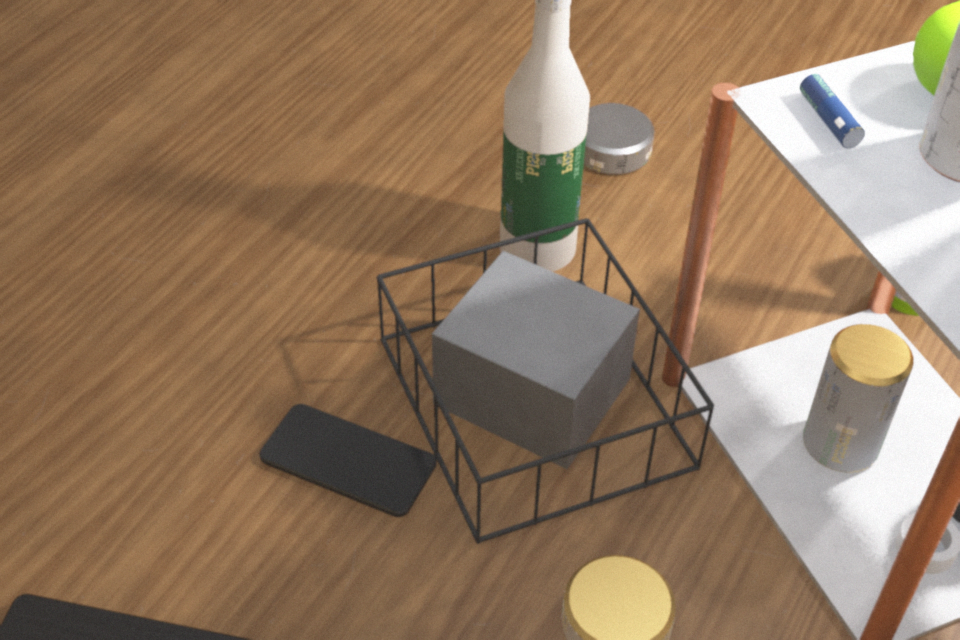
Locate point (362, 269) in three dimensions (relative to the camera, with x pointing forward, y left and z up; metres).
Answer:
(1.279, 0.115, 0.049)

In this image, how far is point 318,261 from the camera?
1286 mm

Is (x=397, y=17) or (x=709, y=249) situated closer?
(x=709, y=249)

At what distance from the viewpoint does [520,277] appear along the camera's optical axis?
1.14m

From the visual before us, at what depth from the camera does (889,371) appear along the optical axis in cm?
102.8

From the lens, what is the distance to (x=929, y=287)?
0.82 meters

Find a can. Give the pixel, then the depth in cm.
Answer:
[857,397], 103.8 cm

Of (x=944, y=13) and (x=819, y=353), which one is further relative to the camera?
(x=819, y=353)

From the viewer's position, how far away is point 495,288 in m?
1.13

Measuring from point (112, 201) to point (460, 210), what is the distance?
0.36 meters

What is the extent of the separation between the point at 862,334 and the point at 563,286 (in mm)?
252

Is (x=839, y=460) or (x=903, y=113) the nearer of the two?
(x=903, y=113)

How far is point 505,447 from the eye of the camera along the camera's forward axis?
1.13m

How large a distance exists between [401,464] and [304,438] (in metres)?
0.09

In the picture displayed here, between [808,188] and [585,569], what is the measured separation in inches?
13.30

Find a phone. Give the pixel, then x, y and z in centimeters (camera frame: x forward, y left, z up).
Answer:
(349, 459), at (111.2, 11.1, -11.8)

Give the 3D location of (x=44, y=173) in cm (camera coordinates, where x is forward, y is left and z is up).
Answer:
(137.0, 45.6, 15.3)

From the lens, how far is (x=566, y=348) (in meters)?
1.08

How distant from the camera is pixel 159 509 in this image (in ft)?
3.56
